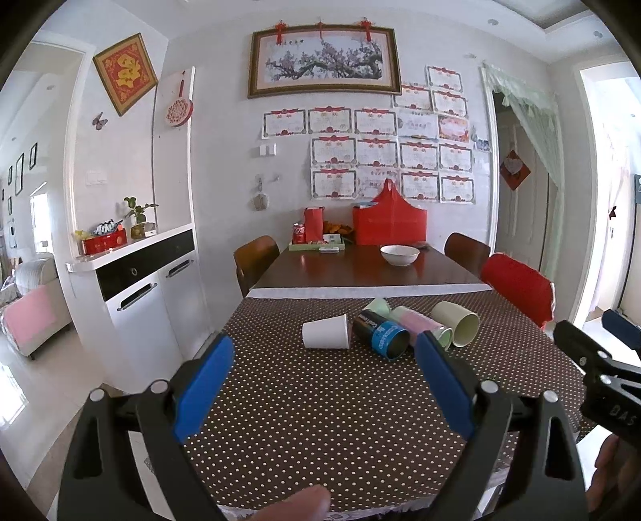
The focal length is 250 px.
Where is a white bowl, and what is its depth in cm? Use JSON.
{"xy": [410, 254], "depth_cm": 104.2}
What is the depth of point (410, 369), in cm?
41.4
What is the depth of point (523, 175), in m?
1.696
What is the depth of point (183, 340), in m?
1.389
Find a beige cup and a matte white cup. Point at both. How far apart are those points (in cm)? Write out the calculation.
Beige cup: at (452, 315), depth ~ 46.1 cm
Matte white cup: at (328, 333), depth ~ 46.4 cm
Gap in the image plane ~ 26.4 cm
Depth gap = 46.4 - 46.1 = 0.3 cm
Distance = sqrt(gap in the image plane**2 + depth gap**2) = sqrt(26.4**2 + 0.3**2) = 26.4 cm
